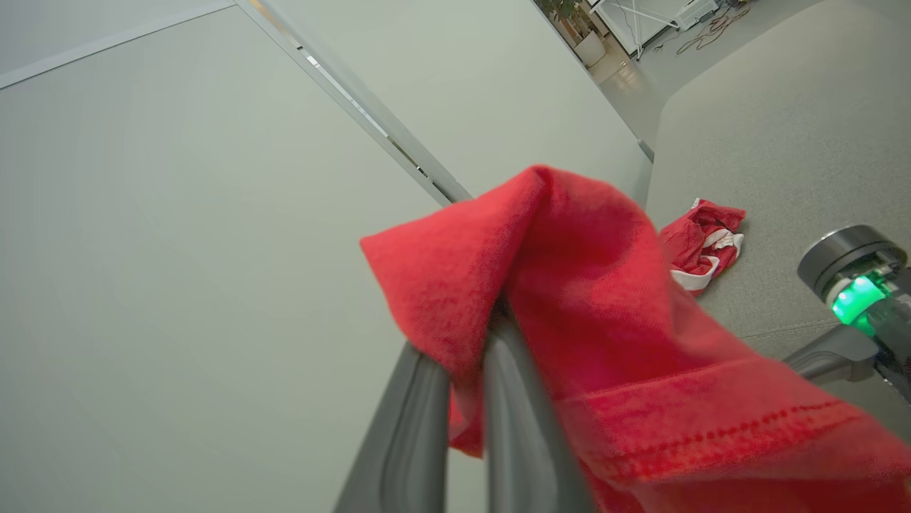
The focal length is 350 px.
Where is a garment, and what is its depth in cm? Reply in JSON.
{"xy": [700, 239], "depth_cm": 50.7}
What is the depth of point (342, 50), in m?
0.720
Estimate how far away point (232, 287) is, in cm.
47.6
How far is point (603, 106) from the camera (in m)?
1.295
